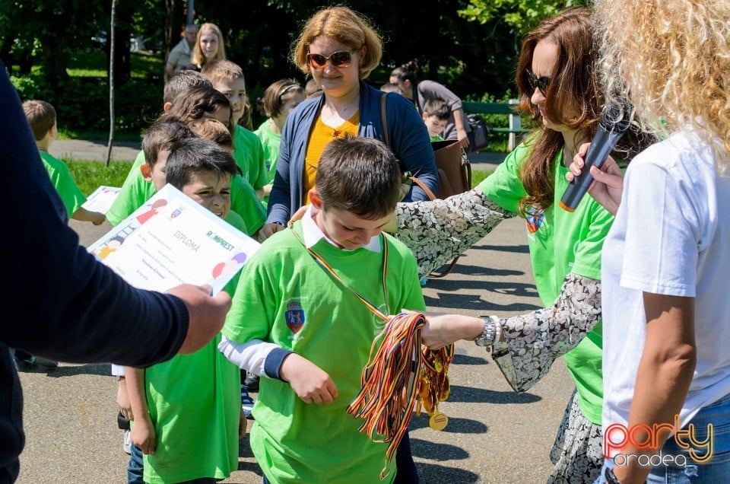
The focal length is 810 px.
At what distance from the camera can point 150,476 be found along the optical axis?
2.98 metres

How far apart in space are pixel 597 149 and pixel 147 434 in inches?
73.0

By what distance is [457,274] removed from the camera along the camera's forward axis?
27.3 feet

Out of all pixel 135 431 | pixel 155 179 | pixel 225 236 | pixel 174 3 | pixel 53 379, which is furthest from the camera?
pixel 174 3

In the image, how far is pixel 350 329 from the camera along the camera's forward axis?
8.63 feet

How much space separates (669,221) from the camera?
1706 millimetres

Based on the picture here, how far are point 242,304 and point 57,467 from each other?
2.03m

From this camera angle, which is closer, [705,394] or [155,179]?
[705,394]

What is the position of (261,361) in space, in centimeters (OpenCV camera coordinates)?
(-33, 37, 255)

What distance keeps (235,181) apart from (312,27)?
915 mm

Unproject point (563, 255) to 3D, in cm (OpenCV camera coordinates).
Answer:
(66, 4, 270)

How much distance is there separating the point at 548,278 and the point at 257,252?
1.02 m

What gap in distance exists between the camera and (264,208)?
443 centimetres

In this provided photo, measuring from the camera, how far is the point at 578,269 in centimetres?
256

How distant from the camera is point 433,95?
899 centimetres

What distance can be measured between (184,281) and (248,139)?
3.27 meters

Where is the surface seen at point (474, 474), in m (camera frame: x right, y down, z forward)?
(0.56, 1.18, 4.12)

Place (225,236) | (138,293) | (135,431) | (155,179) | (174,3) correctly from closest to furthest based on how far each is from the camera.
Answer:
(138,293)
(225,236)
(135,431)
(155,179)
(174,3)

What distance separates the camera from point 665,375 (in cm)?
173

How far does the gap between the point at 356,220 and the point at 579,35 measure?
97 cm

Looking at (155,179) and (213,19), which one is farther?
(213,19)

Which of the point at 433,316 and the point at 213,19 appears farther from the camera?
the point at 213,19

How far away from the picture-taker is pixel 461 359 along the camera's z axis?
579 centimetres
